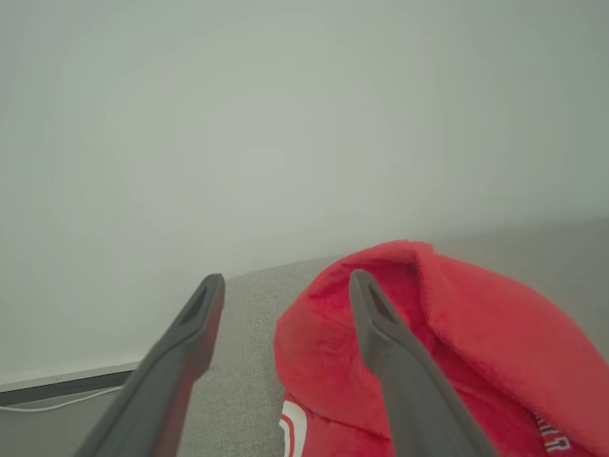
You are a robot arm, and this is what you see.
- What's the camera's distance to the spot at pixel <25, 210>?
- 45.8 cm
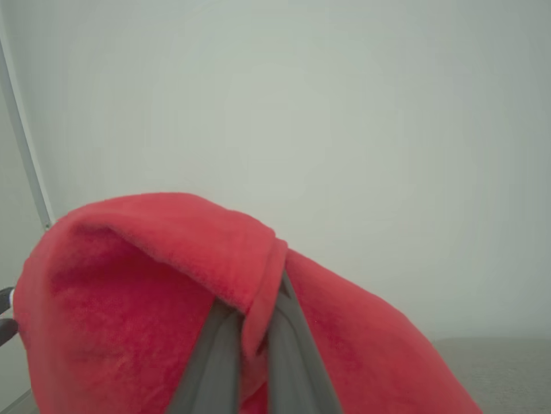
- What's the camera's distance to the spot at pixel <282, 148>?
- 60.0 cm
